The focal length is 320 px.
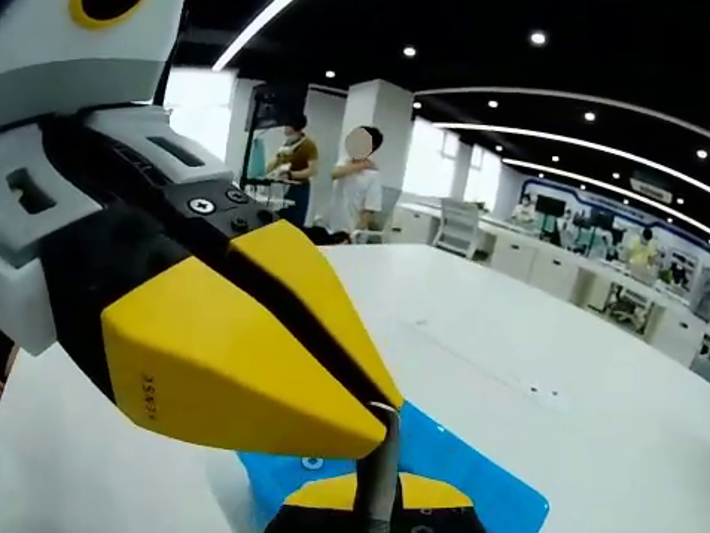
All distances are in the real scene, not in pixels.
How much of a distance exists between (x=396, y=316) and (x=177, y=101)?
4.123 m

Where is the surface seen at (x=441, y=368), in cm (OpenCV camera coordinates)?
(10.4, 12.2, 35.4)

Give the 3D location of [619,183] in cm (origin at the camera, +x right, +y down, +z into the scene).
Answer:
(451.6, -171.0, 389.8)

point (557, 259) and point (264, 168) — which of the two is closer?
point (264, 168)

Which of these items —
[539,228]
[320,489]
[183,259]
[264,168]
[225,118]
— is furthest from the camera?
[539,228]

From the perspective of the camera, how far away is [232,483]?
0.169 m

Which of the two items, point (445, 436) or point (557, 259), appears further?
point (557, 259)

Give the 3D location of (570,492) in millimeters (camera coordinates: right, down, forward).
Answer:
(187, 187, 169)

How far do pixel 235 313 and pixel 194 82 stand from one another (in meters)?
4.432

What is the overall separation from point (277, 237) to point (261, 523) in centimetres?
19.0

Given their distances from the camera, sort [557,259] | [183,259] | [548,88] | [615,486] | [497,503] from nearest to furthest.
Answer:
[183,259] < [497,503] < [615,486] < [557,259] < [548,88]

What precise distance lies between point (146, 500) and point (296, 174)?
2.238 metres

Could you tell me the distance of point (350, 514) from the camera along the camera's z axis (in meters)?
0.068

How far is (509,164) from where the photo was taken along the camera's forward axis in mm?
5083

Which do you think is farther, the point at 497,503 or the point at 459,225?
the point at 459,225

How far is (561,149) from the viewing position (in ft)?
13.695

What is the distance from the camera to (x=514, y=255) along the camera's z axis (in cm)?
240.8

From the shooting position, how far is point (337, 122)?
4.279 meters

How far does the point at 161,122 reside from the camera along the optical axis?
0.268 feet

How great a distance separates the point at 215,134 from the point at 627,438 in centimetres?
441.2

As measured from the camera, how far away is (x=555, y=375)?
35.9cm

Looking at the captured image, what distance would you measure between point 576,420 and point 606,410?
7.7 cm

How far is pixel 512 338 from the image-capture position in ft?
1.510
